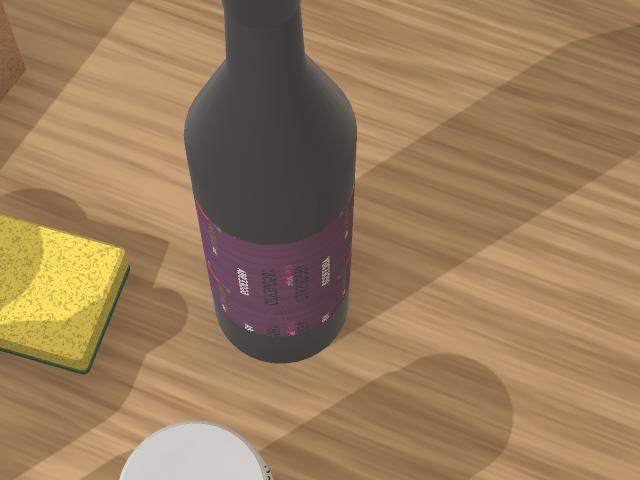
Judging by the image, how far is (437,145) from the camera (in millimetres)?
783

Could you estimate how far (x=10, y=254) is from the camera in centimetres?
72.3

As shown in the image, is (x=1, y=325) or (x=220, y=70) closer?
(x=220, y=70)

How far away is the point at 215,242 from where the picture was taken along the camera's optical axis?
24.04 inches

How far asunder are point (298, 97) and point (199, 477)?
170mm

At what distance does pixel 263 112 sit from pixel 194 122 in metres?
0.047

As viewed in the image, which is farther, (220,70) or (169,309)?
(169,309)

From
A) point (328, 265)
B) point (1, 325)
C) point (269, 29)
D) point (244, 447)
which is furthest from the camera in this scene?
point (1, 325)

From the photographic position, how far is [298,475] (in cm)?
69.4

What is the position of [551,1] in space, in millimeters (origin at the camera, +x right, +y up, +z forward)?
(147, 152, 830)

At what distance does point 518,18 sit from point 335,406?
282 mm

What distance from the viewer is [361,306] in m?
0.737

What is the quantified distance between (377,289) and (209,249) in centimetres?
14.3

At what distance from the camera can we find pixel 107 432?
0.704 metres

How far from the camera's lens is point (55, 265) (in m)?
0.720

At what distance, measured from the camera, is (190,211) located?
0.764 m

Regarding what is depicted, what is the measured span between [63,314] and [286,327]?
126 millimetres

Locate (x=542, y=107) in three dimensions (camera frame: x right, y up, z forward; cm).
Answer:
(13.6, 8.1, 79.5)

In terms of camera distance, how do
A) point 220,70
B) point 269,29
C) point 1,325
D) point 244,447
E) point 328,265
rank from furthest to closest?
point 1,325
point 328,265
point 244,447
point 220,70
point 269,29

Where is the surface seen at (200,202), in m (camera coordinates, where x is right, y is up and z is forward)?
(-0.054, 0.017, 0.589)

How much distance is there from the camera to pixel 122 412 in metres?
0.709

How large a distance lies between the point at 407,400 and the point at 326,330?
6.0 cm
